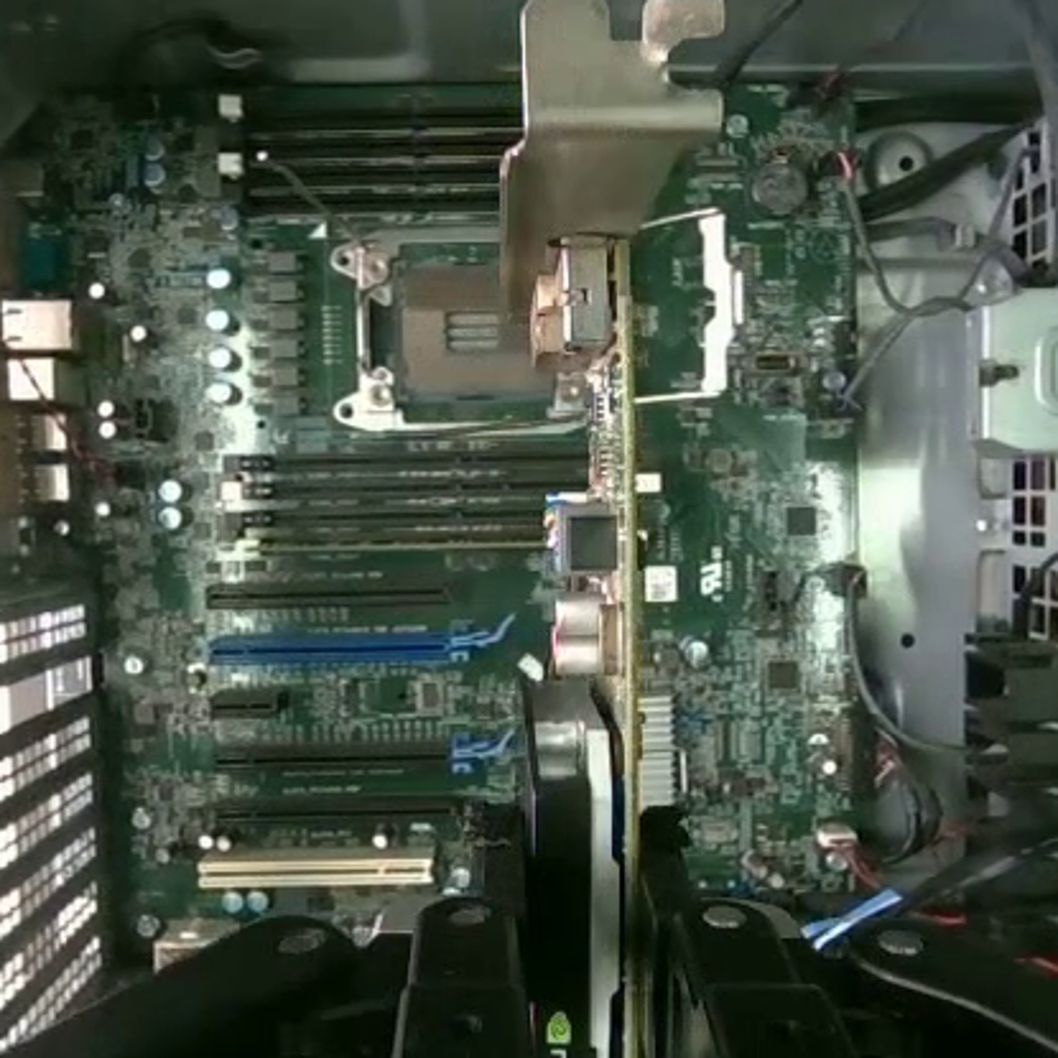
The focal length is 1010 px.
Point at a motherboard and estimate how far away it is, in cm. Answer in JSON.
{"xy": [358, 511], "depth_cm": 37.1}
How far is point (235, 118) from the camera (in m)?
0.35
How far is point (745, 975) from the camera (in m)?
0.10
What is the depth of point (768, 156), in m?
0.37
